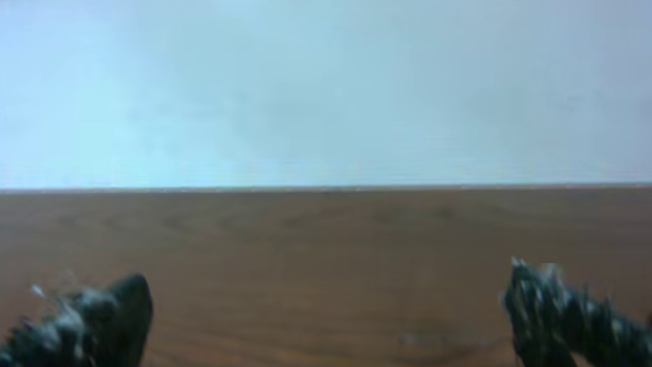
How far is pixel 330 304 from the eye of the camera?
381 mm

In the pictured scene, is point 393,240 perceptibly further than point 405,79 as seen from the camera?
No

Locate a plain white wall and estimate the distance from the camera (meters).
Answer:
[322,81], 0.541 meters

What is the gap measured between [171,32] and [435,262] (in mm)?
506

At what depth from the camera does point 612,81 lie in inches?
19.93

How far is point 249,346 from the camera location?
1.106 ft

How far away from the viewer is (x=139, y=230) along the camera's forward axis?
53.5 centimetres

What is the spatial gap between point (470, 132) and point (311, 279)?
1.107 ft

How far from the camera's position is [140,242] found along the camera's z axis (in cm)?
50.7

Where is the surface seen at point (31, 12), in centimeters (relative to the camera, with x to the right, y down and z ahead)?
(-47.4, -27.4, 55.1)

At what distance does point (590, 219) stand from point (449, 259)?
223 millimetres

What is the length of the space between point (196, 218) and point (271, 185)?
0.138 meters

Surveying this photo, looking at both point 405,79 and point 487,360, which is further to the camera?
point 405,79

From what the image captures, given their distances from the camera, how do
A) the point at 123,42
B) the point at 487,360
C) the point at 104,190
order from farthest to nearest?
the point at 104,190 > the point at 123,42 > the point at 487,360

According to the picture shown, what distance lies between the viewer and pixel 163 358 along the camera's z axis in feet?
1.082

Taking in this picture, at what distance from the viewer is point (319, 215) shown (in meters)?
0.541

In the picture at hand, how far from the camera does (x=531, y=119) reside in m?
0.537

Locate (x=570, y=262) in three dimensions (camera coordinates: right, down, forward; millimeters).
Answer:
(283, 91, 415)
